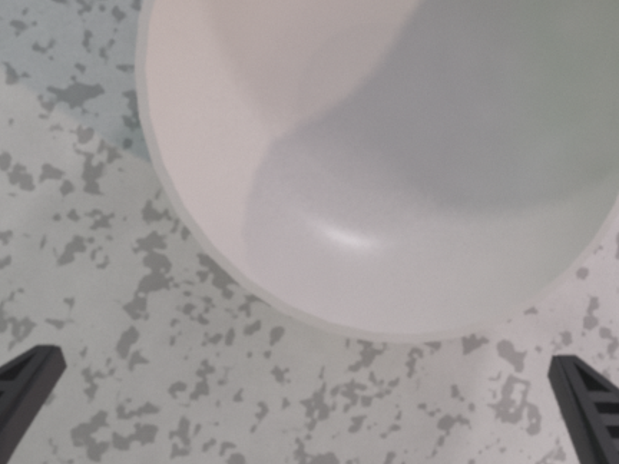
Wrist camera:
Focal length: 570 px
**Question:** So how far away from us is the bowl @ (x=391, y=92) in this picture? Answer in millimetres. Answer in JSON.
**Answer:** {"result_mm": 220}

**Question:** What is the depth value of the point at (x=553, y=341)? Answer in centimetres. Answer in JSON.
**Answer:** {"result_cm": 23.2}

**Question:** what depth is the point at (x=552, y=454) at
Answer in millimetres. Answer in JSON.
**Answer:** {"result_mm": 233}

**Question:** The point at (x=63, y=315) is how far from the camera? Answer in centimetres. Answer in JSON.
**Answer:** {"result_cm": 21.4}

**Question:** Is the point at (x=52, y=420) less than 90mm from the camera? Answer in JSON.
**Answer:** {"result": false}

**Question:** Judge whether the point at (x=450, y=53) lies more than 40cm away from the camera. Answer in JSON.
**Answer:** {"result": false}

